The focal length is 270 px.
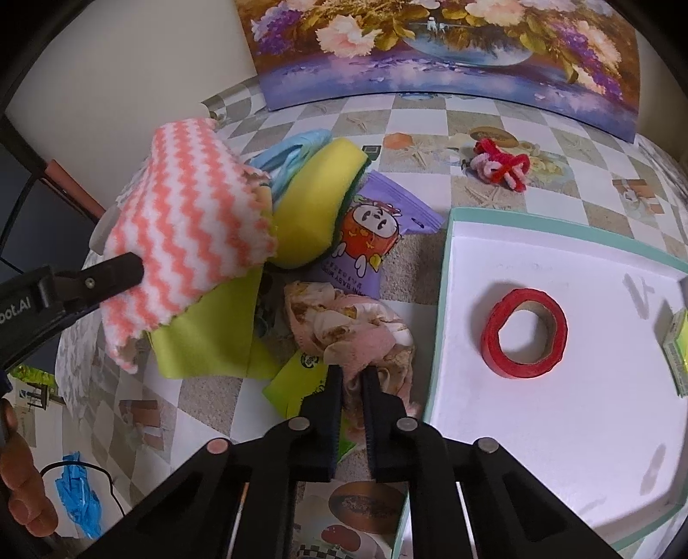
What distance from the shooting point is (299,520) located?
0.133 m

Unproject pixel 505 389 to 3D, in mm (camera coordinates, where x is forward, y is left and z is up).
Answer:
(132, -94, -52)

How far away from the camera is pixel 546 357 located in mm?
119

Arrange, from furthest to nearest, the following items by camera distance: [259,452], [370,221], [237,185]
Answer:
[370,221], [237,185], [259,452]

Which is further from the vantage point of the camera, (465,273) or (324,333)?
(465,273)

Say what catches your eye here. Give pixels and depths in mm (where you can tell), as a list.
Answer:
- small green box (677, 344)
- purple snack bag (379, 227): 152 mm
- green packet (297, 382): 146 mm
- crumpled pink floral cloth (348, 326): 135 mm
- yellow sponge (318, 214): 151 mm
- red-pink pipe-cleaner toy (501, 165): 167 mm

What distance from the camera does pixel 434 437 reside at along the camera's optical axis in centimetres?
6.9

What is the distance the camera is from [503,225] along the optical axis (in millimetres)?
151

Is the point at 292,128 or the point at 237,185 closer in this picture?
the point at 237,185

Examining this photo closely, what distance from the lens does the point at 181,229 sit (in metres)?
0.111

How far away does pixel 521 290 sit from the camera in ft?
0.441

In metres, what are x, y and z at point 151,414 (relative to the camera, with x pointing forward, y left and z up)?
(0.192, 0.196, -0.111)

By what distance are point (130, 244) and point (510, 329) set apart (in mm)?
226

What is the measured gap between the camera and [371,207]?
15.7 centimetres

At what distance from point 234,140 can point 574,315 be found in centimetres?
46.8

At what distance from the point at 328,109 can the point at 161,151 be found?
9.82 inches

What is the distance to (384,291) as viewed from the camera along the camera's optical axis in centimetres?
17.8

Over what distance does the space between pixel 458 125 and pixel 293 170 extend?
18.6cm
